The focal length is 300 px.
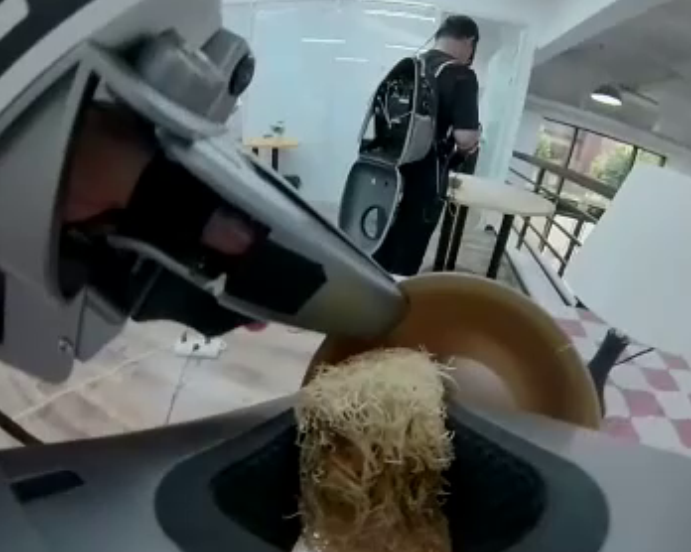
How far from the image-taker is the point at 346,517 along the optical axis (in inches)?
2.93

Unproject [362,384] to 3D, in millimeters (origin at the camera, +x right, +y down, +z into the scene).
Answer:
(4, 31, 84)

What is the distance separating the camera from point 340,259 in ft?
0.304

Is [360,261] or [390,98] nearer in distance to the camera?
[360,261]

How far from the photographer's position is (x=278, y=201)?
3.36 inches

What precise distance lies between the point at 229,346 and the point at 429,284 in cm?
152.9

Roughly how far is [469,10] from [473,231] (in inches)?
93.04

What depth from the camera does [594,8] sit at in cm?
115.7

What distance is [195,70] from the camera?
64mm

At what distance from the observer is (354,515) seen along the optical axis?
7.4 centimetres

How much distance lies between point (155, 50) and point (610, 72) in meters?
5.858

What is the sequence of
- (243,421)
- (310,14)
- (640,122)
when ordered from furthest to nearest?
(640,122), (310,14), (243,421)

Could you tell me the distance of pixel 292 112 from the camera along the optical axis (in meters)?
3.282

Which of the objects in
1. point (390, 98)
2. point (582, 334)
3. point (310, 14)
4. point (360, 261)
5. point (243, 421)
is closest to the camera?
point (243, 421)

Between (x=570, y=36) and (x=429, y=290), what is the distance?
3.096 m

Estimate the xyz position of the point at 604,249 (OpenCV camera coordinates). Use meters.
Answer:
(0.293, -0.027, 0.267)

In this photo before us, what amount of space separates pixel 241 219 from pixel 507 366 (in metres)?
0.124

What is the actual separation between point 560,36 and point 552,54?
0.506 m

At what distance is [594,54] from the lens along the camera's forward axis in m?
2.929

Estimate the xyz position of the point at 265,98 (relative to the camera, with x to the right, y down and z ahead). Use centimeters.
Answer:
(-102.3, -212.9, 329.3)

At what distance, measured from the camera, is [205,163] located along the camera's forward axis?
65mm

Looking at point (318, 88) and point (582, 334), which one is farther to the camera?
point (318, 88)

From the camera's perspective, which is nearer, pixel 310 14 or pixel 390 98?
pixel 390 98
